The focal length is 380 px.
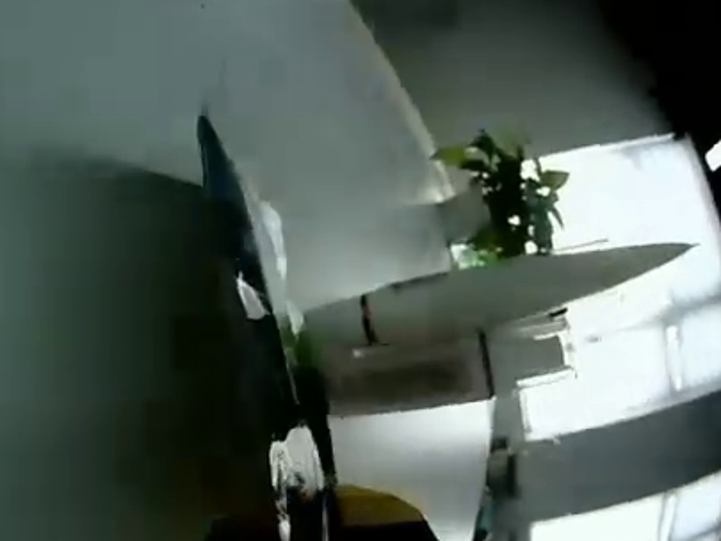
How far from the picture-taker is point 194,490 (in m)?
0.092

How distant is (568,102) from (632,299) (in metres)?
1.388

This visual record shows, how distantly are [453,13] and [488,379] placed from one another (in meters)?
3.166

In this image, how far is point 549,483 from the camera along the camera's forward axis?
2.017 meters

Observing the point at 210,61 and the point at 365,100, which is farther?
the point at 365,100

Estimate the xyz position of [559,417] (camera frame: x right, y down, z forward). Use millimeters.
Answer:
(1324, 900, 2075)

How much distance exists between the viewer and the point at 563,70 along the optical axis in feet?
7.168

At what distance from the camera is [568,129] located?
218.4 centimetres

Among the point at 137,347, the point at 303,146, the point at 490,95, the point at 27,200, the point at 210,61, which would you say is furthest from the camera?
the point at 490,95

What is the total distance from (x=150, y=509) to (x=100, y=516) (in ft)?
0.054

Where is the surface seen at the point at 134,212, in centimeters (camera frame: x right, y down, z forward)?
(-6.9, -2.0, 10.1)

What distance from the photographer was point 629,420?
6.186ft

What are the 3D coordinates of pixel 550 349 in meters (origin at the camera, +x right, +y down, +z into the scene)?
(0.078, 0.030, 0.137)

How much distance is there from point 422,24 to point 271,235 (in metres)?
3.070

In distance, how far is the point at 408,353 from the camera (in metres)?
0.150

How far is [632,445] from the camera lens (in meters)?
1.840

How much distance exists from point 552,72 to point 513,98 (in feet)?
1.386

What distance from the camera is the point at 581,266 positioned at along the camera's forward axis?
127 millimetres

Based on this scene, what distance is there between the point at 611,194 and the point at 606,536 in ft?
7.805

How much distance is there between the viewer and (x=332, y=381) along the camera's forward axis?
0.160 meters

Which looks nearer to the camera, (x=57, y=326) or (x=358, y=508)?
(x=57, y=326)

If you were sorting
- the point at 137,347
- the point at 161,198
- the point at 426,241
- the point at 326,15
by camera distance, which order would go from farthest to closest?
the point at 426,241
the point at 326,15
the point at 161,198
the point at 137,347
